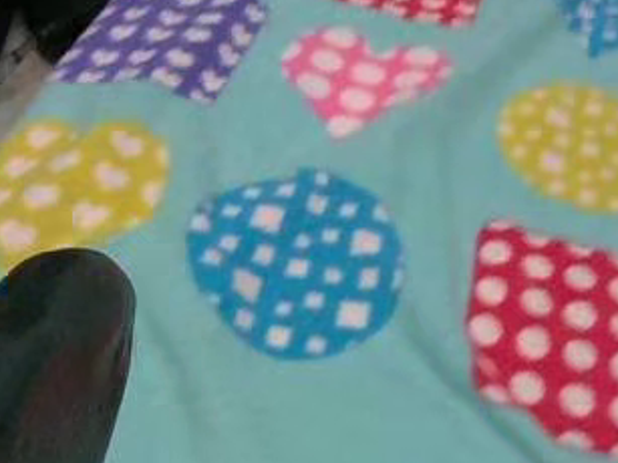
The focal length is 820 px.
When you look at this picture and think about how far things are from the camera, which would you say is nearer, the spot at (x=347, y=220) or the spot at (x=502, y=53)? the spot at (x=347, y=220)
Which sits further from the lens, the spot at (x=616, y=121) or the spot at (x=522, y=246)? the spot at (x=616, y=121)
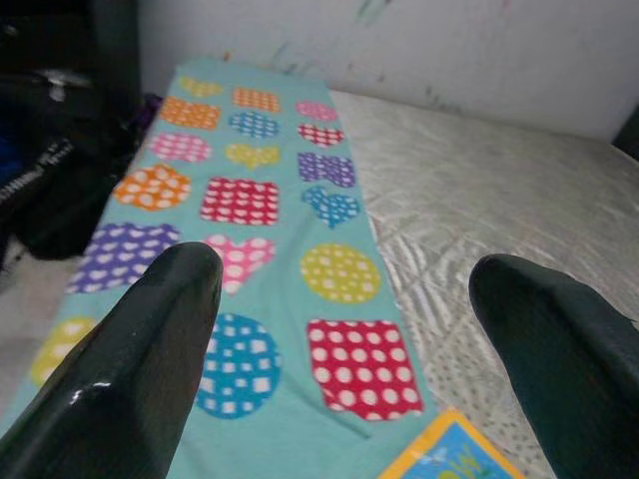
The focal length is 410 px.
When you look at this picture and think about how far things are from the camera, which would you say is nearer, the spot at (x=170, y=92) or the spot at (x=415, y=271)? the spot at (x=415, y=271)
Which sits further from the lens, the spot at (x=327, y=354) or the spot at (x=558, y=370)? the spot at (x=327, y=354)
